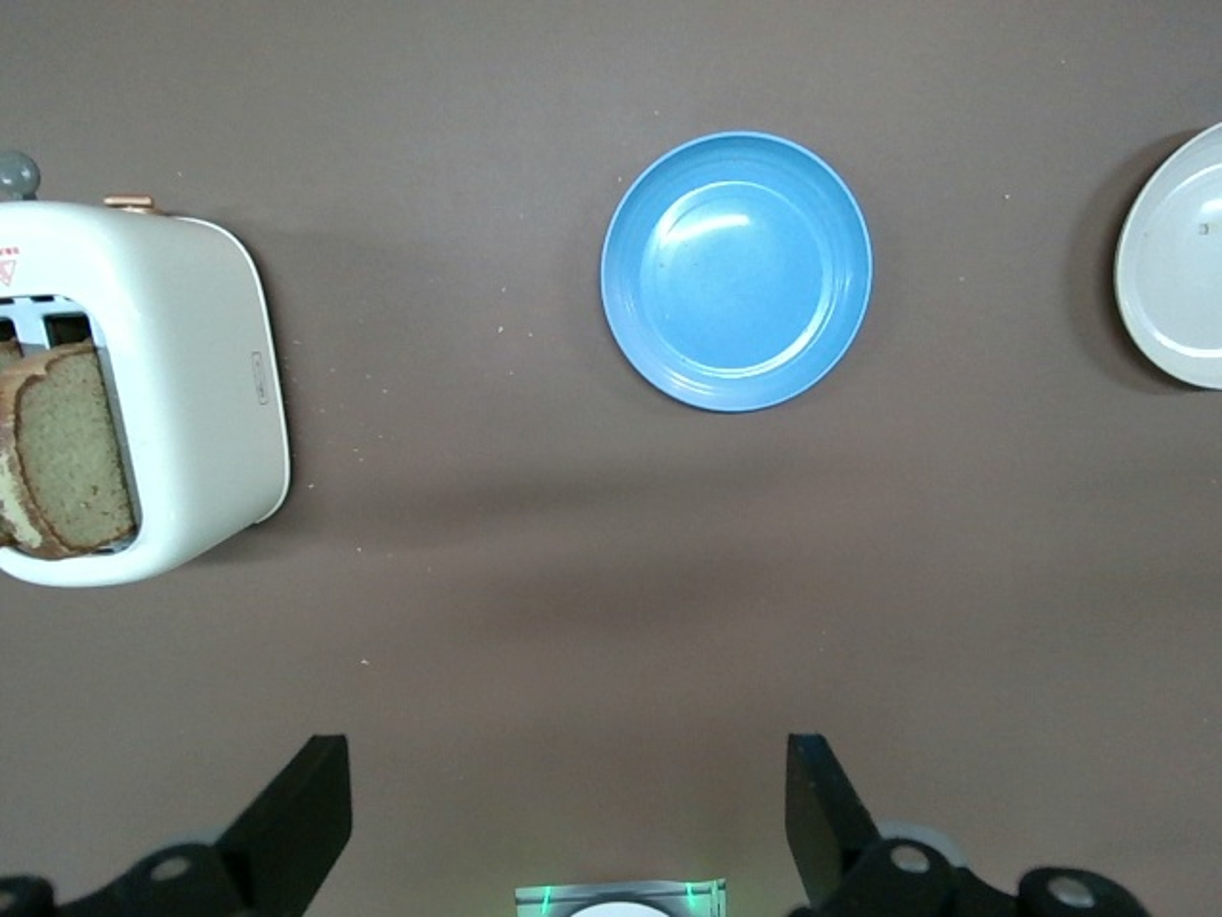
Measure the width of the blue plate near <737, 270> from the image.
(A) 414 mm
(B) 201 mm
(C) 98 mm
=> (B) 201 mm
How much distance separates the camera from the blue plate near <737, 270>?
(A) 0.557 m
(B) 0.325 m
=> (A) 0.557 m
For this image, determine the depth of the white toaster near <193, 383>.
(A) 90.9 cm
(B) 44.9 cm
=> (B) 44.9 cm
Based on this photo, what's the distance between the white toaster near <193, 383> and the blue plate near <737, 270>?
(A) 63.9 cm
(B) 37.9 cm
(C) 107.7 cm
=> (B) 37.9 cm
